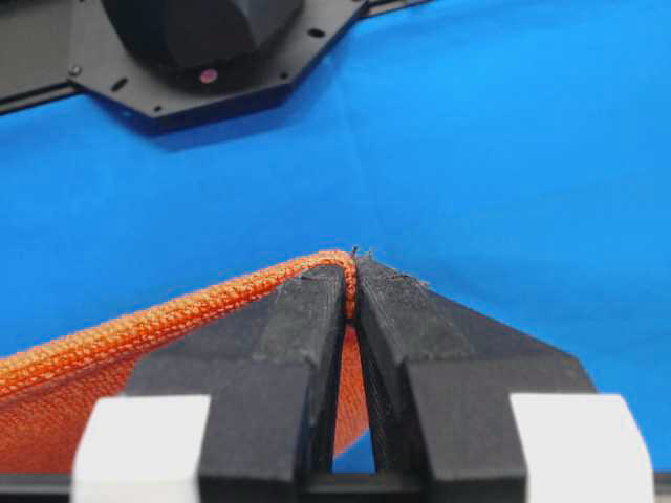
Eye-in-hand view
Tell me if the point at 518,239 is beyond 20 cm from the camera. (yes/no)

Yes

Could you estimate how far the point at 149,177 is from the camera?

The depth is 38 cm.

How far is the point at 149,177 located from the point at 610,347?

Estimated: 26 cm.

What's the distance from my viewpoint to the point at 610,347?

Roughly 29 cm from the viewpoint.

